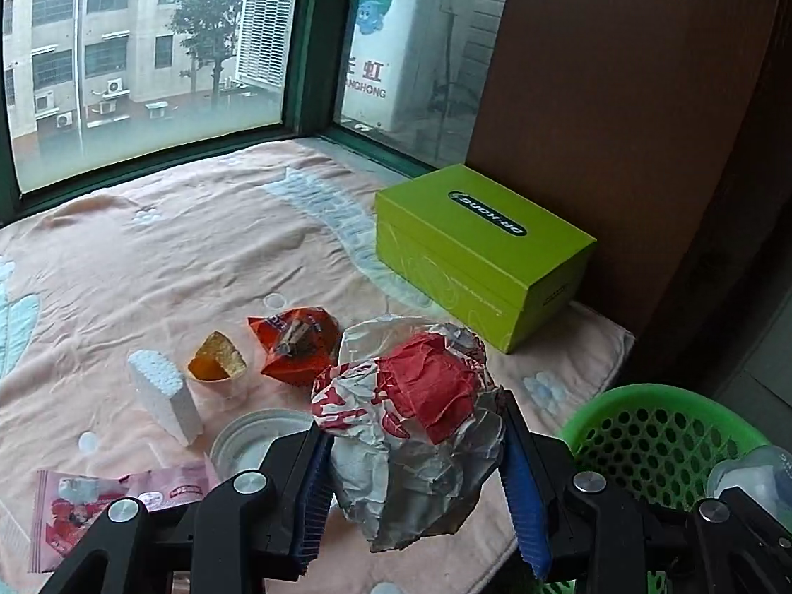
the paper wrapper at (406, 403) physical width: 3.8 centimetres
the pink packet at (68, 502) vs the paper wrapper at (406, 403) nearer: the paper wrapper
